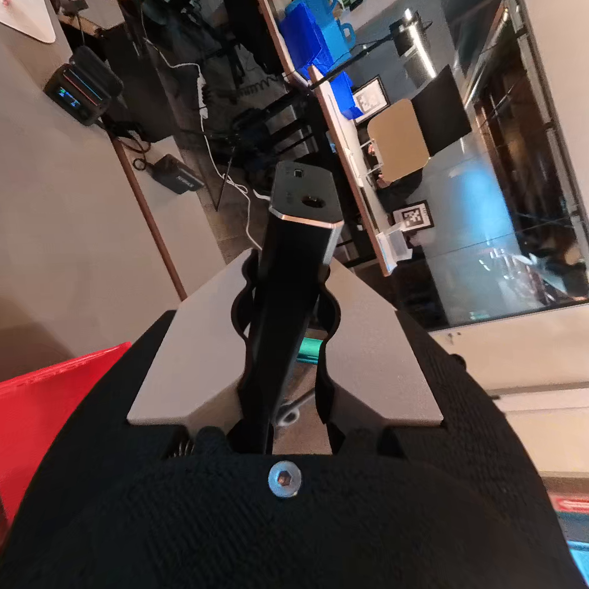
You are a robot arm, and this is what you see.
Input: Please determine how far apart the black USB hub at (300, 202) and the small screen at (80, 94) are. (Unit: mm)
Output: 588
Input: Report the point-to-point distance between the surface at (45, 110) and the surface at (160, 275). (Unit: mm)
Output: 321
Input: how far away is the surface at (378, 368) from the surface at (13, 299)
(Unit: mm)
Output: 480
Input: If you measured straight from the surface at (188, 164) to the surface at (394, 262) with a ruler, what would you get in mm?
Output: 1422
